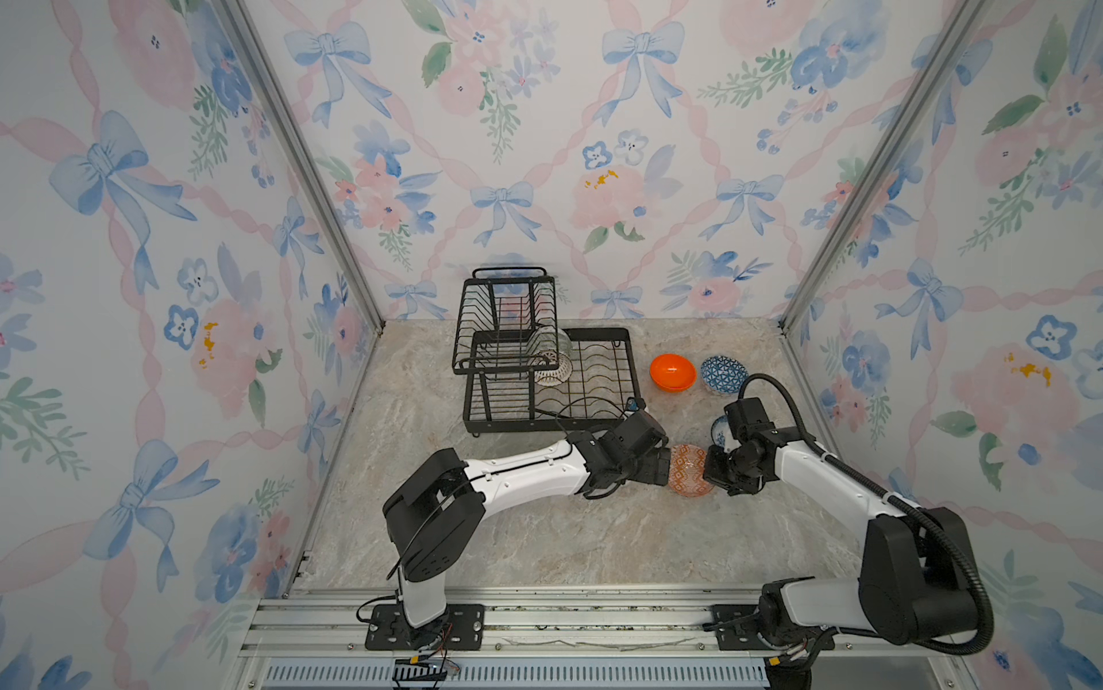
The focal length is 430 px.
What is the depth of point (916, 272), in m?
0.819
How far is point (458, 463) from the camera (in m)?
0.499
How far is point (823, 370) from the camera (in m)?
1.100
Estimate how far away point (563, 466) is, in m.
0.569
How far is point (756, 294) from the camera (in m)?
1.189
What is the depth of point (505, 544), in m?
0.850
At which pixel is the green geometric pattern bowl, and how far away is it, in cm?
(562, 341), 110.2 cm
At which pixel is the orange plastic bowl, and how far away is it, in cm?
(671, 373), 106.8 cm
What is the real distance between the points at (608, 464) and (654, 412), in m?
0.466
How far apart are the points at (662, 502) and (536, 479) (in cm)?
46.8
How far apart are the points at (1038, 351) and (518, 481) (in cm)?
74.4
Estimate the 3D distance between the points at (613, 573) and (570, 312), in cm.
68.8
